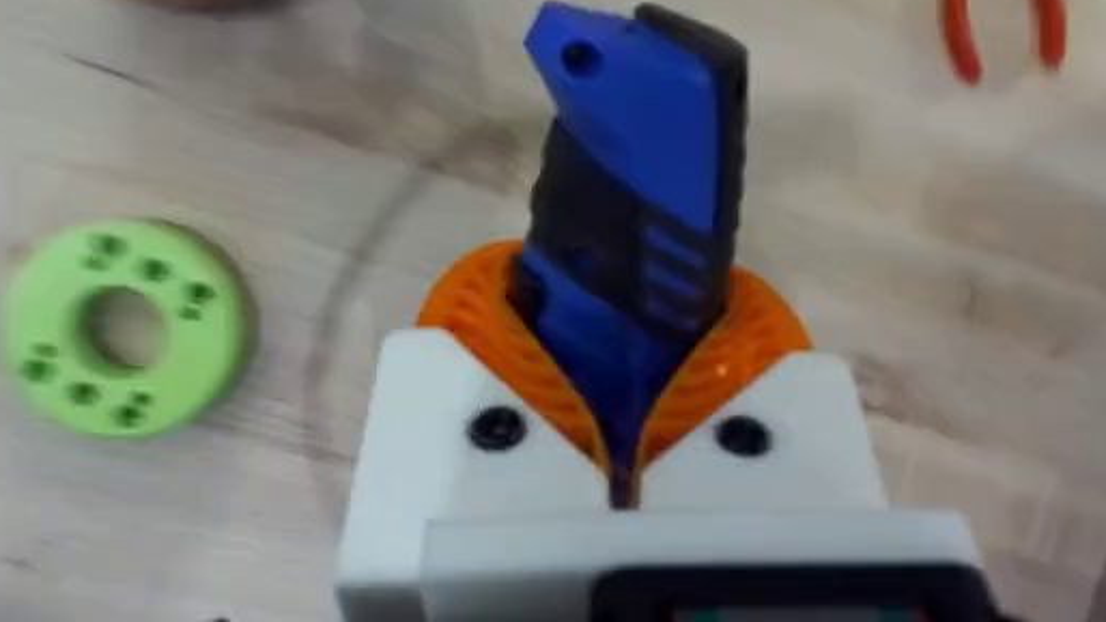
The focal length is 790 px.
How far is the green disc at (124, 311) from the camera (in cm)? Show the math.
True size ≈ 8.7 cm
Edge pixels: (124, 222), (124, 435)
Size in the image = 435 − 222 = 213 px
Depth = focal length × true size / size in the image = 790 × 8.7 / 213 = 32.3 cm
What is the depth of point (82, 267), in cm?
31.4
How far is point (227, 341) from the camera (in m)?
0.324
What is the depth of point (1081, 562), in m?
0.413
